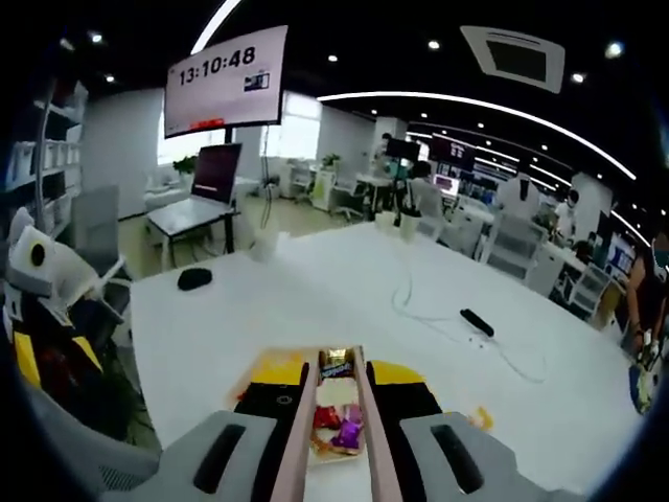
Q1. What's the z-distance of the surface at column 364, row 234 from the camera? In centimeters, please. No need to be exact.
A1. 97 centimeters

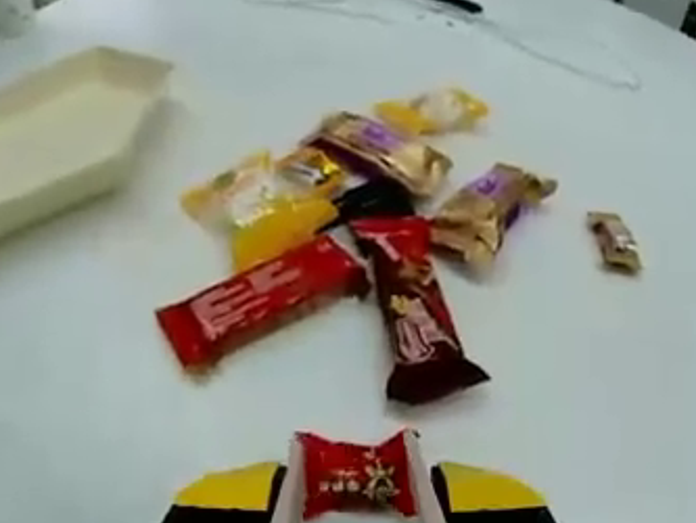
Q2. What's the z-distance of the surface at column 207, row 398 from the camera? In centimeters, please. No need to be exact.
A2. 16 centimeters

